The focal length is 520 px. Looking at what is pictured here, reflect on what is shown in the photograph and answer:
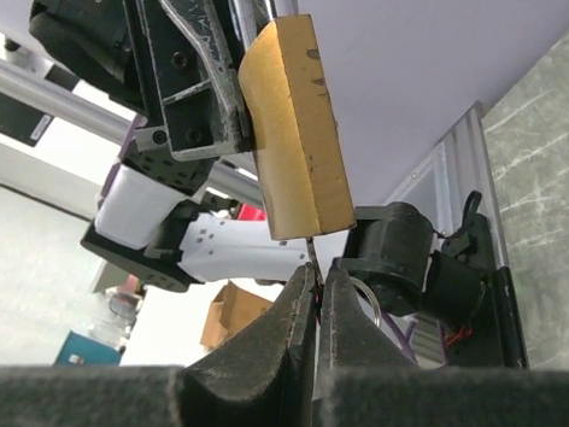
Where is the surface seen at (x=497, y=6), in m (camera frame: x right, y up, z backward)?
(0.250, 0.242, -0.585)

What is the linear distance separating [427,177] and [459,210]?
0.417ft

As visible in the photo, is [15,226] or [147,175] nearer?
[147,175]

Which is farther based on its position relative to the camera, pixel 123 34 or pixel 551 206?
pixel 551 206

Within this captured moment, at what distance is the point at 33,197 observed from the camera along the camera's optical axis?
347.1 centimetres

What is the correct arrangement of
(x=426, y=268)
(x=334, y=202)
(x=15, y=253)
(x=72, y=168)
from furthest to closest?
(x=72, y=168)
(x=15, y=253)
(x=426, y=268)
(x=334, y=202)

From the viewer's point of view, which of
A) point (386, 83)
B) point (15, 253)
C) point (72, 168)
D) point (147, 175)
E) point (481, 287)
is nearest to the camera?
point (147, 175)

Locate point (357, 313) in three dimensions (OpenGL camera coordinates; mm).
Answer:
(15, -20, -103)

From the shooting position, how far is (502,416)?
3.0 cm

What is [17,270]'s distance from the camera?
3087mm

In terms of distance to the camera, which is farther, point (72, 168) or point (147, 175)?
point (72, 168)

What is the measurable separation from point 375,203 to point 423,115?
18.5cm

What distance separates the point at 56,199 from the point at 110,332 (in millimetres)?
989

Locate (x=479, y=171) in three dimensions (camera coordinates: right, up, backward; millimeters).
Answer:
(235, 50, -607)

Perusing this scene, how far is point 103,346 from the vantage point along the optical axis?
277.4 cm

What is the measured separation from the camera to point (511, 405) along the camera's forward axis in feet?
0.101

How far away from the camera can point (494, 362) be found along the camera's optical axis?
1.436ft

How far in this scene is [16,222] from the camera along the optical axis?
3283 millimetres

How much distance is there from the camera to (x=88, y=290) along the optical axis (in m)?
3.159

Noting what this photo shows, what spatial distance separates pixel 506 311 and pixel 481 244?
0.090m

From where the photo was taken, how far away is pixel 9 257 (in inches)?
122.91

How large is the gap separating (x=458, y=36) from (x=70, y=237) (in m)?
3.127

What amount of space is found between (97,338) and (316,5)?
2.765 meters
